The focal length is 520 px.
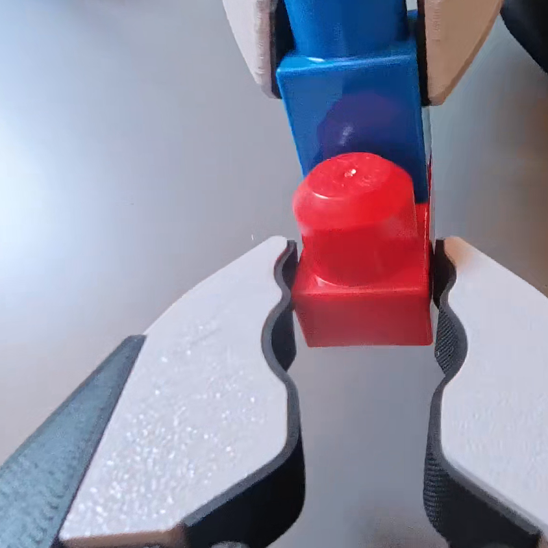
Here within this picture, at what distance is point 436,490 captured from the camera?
71 mm

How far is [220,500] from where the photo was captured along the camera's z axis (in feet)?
0.22

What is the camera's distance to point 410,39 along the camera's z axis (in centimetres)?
11.4

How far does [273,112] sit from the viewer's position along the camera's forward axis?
243 millimetres

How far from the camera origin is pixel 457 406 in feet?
0.25

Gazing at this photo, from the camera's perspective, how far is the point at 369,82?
0.11 m

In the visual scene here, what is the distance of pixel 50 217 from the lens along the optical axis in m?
0.22

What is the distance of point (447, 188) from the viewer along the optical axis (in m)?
0.21
